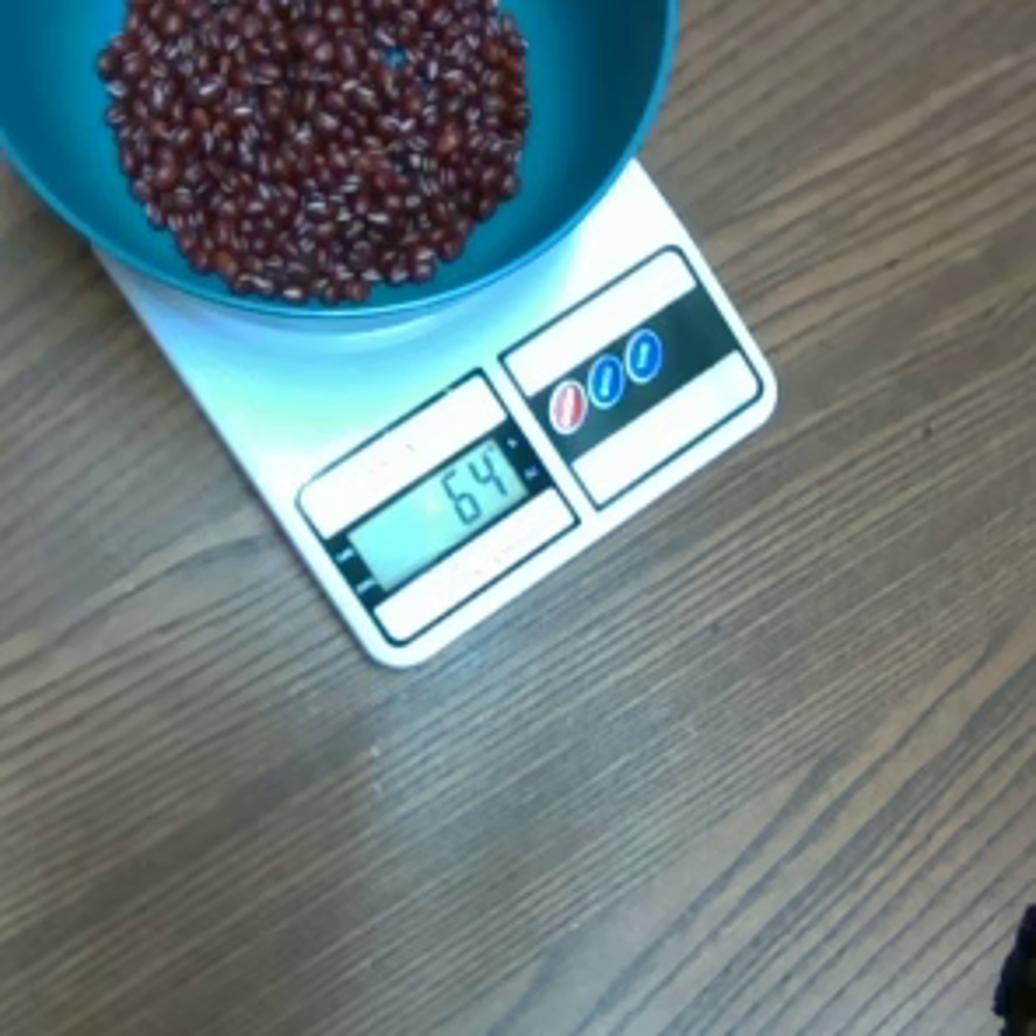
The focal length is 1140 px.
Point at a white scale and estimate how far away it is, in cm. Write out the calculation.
Position in the image: (456, 435)
Endpoints: (249, 473), (662, 197)
Size in the image = √((662 - 249)² + (473 - 197)²) = 497 px
Physical size ≈ 15.1 cm
Distance = focal length · physical size / size in the image = 1140 · 15.1 / 497 = 34.6 cm
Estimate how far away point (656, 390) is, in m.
0.35
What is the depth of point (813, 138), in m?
0.38
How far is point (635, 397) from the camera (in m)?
0.34
